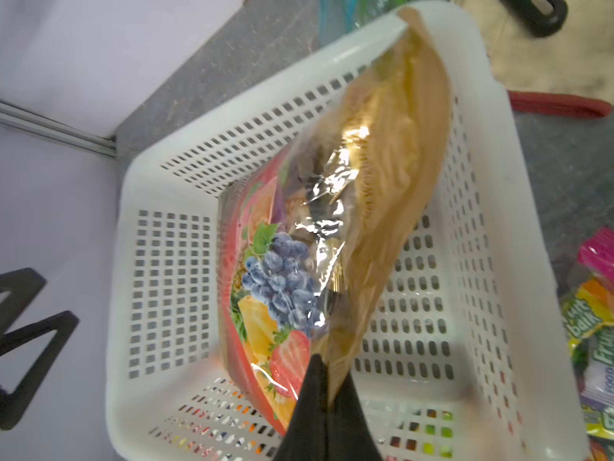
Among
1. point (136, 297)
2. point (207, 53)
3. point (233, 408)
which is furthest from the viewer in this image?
point (207, 53)

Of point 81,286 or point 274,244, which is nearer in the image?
point 274,244

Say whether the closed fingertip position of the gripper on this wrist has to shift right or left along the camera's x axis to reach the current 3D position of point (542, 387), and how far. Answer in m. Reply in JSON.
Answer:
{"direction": "right", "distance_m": 0.089}

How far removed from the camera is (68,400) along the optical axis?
481mm

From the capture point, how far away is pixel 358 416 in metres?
0.066

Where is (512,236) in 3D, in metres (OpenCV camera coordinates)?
(0.091, 0.002, 0.108)

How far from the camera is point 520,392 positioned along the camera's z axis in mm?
107

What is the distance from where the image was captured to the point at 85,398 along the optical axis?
497 mm

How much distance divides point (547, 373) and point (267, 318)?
0.419 ft

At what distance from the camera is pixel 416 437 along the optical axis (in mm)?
160

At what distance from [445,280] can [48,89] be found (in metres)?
0.714

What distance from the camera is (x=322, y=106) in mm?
205

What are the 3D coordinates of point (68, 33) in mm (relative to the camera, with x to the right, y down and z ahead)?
(-367, -284, 418)

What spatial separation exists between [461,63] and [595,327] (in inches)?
5.91

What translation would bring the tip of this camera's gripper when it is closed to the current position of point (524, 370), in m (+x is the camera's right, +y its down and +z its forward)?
(0.085, 0.006, 0.009)

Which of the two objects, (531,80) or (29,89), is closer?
(531,80)

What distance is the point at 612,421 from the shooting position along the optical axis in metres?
0.119

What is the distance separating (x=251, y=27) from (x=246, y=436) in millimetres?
449

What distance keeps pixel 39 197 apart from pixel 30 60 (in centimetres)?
22.0

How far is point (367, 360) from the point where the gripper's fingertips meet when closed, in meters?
0.148

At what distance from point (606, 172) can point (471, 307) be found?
0.410 feet

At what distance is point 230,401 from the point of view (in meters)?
0.256

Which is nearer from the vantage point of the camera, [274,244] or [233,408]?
[274,244]

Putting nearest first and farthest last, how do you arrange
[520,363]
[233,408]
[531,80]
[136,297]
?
[520,363] < [531,80] < [233,408] < [136,297]

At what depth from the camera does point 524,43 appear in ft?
0.587

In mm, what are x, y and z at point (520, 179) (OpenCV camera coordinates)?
(96, -21, 109)

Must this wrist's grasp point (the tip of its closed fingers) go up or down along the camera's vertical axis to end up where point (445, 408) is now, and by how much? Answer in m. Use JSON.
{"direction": "down", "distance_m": 0.067}
